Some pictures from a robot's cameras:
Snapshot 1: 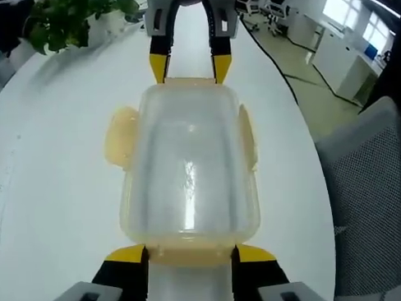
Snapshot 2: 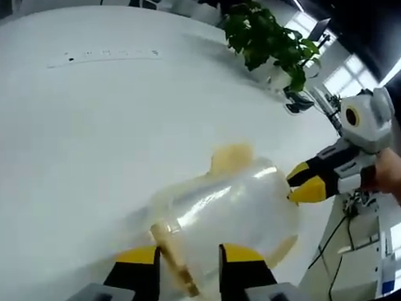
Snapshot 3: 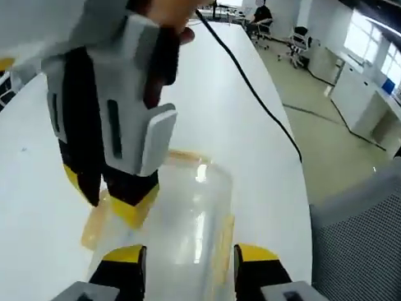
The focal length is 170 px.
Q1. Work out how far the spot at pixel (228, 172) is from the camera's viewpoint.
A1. 25.1 centimeters

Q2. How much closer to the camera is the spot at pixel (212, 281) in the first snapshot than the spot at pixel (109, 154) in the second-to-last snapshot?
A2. 5.0 centimeters

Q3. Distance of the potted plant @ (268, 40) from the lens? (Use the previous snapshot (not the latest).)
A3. 42.9 centimeters

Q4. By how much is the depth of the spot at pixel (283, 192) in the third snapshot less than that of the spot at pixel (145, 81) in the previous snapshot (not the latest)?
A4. 6.8 centimeters

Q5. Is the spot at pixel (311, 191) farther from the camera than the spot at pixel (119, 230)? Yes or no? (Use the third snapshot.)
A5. Yes

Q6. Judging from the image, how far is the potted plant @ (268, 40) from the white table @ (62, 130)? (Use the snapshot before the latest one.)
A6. 55.8 centimeters

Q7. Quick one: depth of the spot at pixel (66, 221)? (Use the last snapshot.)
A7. 18.0 centimeters

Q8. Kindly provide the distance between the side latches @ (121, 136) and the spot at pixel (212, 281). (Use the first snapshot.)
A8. 16.7 centimeters

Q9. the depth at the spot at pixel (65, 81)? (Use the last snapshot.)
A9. 7.0 centimeters

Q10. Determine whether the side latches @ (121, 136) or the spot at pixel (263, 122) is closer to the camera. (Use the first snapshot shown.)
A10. The side latches @ (121, 136)

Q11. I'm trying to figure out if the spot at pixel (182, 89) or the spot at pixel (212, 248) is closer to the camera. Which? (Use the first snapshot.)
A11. The spot at pixel (212, 248)

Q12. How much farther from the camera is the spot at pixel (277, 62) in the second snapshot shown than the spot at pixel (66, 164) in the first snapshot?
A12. 30.6 centimeters

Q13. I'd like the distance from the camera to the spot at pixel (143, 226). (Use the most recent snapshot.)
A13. 19.2 centimeters

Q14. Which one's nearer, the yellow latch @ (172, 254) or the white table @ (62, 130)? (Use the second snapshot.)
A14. The yellow latch

